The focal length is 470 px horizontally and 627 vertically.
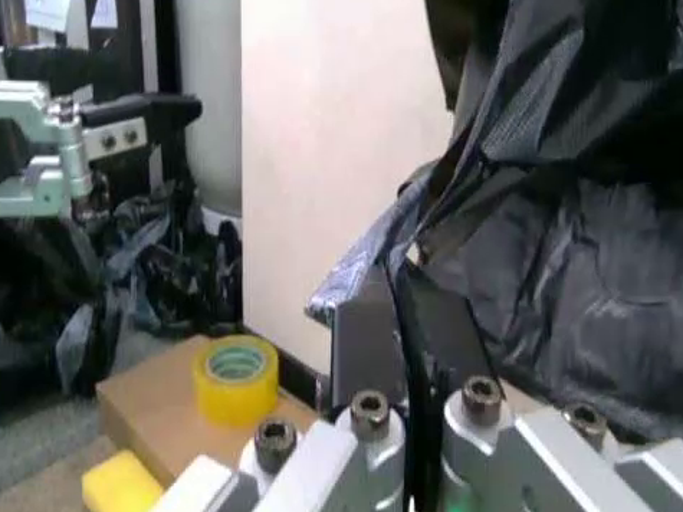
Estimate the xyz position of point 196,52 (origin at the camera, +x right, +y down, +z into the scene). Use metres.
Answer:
(-0.345, -0.360, 1.110)

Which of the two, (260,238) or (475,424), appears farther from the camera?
(260,238)

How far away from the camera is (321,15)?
2.122 ft

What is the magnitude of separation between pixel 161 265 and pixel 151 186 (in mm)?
272

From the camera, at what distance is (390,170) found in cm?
61.0

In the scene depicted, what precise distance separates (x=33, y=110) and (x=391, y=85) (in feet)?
1.512

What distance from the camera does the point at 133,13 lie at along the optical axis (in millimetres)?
1056

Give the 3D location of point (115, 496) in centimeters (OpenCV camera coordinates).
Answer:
(-27.2, 21.7, 54.8)

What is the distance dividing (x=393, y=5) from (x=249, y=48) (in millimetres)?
275

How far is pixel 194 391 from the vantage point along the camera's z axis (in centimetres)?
68.4

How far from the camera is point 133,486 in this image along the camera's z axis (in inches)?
22.10

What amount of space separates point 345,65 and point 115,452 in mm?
517

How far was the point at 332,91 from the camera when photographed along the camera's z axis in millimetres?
654

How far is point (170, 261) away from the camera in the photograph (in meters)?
0.986

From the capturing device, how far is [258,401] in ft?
2.089

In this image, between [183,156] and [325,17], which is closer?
[325,17]

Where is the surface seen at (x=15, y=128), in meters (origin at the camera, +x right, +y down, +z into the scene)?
(-0.135, -0.039, 0.192)

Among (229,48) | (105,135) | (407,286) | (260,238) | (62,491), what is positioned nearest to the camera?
(407,286)

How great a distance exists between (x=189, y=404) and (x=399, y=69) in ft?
1.456

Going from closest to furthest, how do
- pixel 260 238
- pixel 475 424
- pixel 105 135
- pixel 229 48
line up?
pixel 475 424 → pixel 105 135 → pixel 260 238 → pixel 229 48

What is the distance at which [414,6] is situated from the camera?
554 mm

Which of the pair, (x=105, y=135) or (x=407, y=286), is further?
(x=105, y=135)

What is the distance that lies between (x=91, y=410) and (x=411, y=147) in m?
0.571
